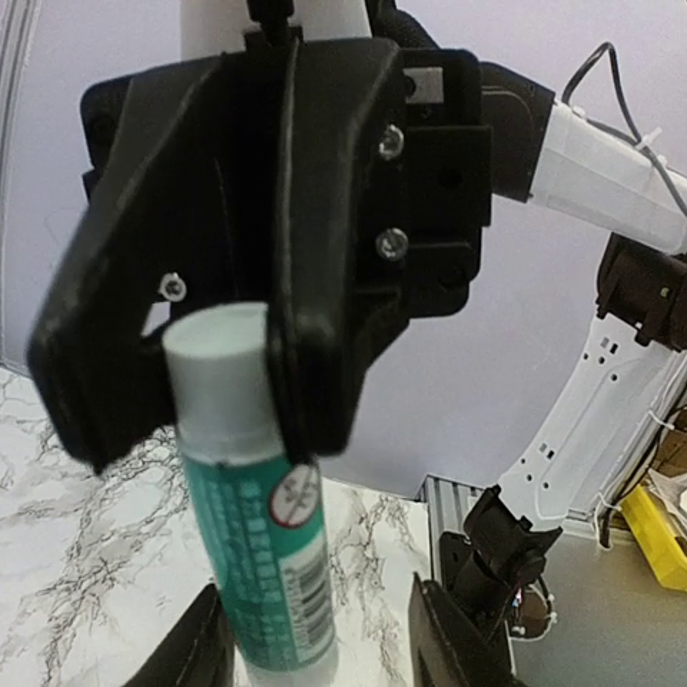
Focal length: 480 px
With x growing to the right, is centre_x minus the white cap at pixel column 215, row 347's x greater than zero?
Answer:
Yes
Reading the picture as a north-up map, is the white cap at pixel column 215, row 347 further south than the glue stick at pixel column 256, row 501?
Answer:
No
